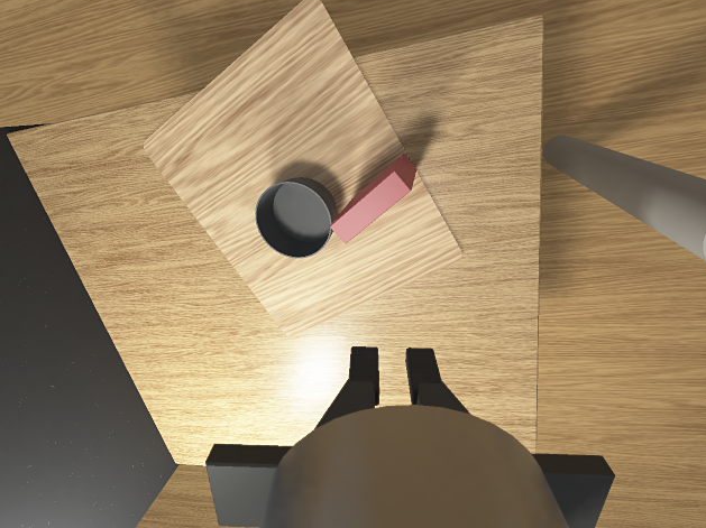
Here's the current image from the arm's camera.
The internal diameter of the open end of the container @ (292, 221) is 10.5 cm.
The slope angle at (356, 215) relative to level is 0°.
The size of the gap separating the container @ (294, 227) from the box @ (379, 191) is 2.1 cm.
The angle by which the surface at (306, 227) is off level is 0°.
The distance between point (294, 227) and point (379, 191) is 20.9 cm.
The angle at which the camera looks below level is 62°.
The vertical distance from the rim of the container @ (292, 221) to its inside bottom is 4.8 cm.
